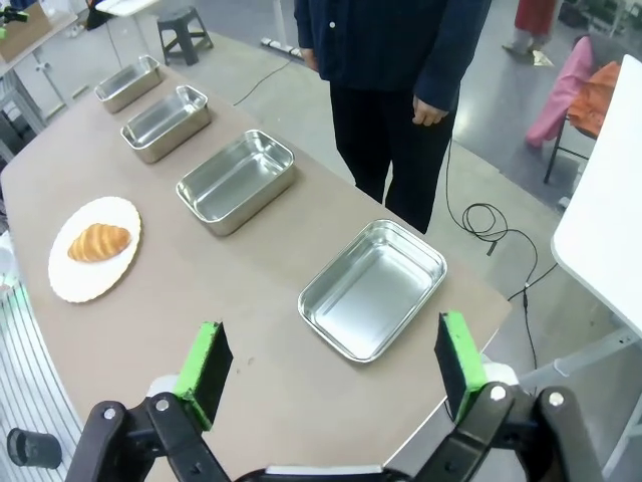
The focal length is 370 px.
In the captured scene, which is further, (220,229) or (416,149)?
(416,149)

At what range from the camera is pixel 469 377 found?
9.6 centimetres

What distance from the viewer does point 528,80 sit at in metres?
2.119

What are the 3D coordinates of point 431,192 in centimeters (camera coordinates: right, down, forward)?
(35.1, -18.1, 105.9)

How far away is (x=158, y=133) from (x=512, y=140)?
1863 millimetres

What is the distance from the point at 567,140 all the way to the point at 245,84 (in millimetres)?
2109

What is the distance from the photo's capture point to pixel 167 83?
82.1 cm

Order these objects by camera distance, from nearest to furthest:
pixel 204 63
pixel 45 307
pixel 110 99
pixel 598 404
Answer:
pixel 45 307 < pixel 110 99 < pixel 598 404 < pixel 204 63

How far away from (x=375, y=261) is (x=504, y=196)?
143.4 centimetres

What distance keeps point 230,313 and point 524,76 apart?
269.4cm

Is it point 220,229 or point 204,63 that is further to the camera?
point 204,63

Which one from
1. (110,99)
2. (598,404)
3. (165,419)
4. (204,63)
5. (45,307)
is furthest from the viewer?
(204,63)

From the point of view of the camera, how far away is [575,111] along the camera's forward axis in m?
1.320

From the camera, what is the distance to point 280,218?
58.5 cm

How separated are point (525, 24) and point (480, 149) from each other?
77.2 cm

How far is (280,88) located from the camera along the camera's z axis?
2206 mm

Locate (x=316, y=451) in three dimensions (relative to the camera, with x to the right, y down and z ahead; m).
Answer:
(0.001, 0.243, 0.403)

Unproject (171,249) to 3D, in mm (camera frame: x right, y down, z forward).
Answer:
(-240, -5, 576)

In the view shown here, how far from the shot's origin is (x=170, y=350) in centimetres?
49.1

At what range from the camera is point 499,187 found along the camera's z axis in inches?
66.57

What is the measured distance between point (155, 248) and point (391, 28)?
571 millimetres

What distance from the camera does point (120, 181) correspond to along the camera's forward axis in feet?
2.192
